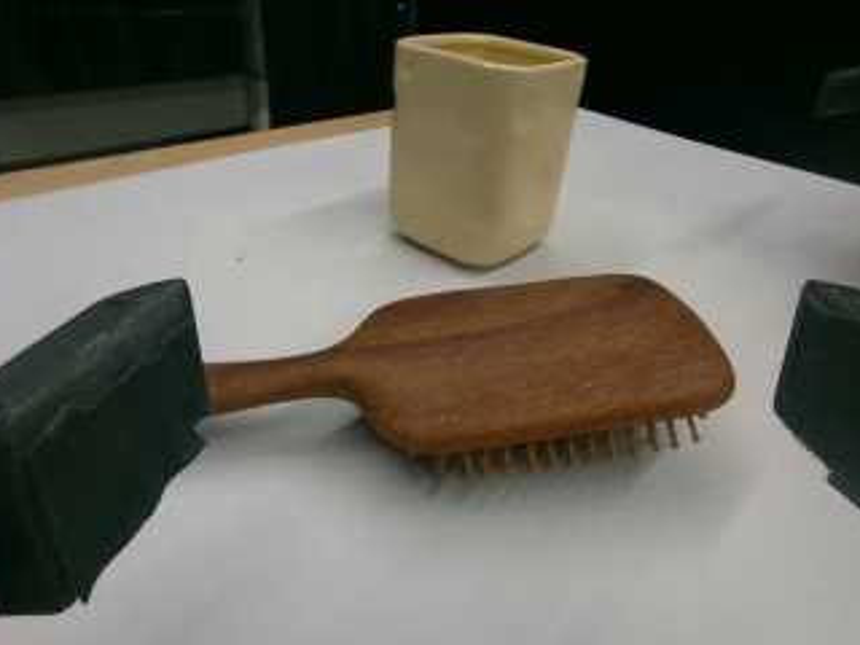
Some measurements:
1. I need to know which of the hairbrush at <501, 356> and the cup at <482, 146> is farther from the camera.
cup
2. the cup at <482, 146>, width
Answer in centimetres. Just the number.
9.9
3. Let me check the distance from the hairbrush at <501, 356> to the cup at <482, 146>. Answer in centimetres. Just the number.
13.6
